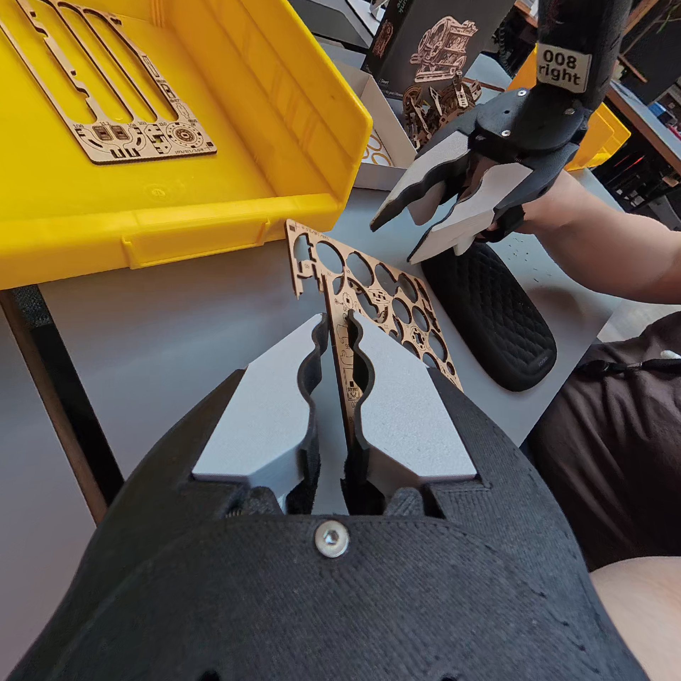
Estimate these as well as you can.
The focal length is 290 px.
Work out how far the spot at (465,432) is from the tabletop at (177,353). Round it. About 16 cm.
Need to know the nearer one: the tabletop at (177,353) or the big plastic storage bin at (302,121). The tabletop.
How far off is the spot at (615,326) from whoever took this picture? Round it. About 211 cm.
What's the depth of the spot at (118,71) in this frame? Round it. About 23 cm.
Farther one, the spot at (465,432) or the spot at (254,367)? The spot at (254,367).
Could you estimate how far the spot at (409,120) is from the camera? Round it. About 40 cm.
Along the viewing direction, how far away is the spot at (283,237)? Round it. About 20 cm.
